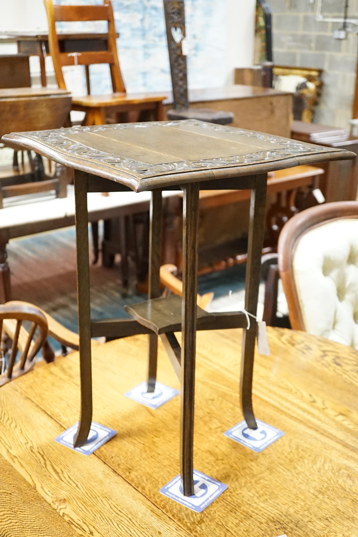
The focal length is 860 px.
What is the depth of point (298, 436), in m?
1.931
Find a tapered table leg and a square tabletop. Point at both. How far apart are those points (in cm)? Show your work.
Tapered table leg: at (189, 333), depth ≈ 168.3 cm
Square tabletop: at (171, 151), depth ≈ 161.8 cm
Gap in the image plane ≈ 35.0 cm
Depth gap = 168.3 - 161.8 = 6.5 cm
Total distance = √(gap in the image plane² + depth gap²) = √(35.0² + 6.5²) = 35.6 cm
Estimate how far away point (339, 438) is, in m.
1.924
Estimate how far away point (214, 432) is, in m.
1.948
